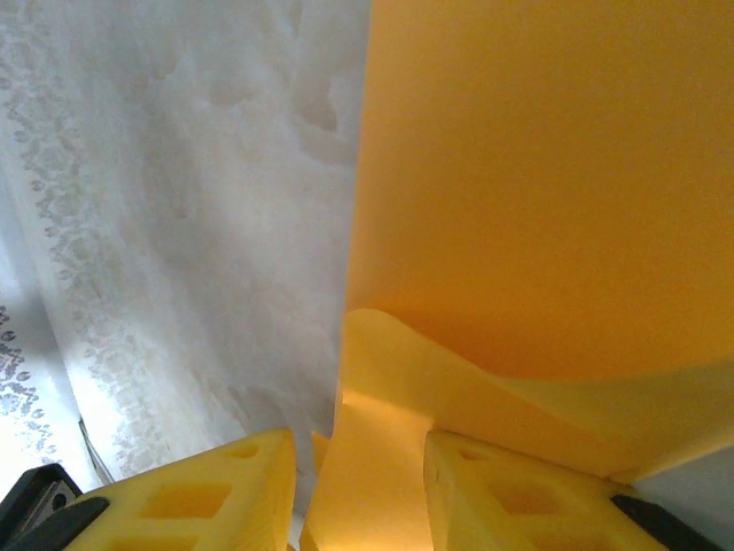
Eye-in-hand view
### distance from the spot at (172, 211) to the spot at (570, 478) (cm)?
That's roughly 14.8 cm.

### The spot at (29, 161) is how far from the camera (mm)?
Looks like 468 mm.

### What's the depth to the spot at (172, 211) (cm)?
Estimated at 16.2 cm.

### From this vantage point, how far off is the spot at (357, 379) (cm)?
Approximately 10.1 cm.

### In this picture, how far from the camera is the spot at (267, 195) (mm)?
Roughly 113 mm.

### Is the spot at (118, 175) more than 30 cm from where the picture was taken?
no

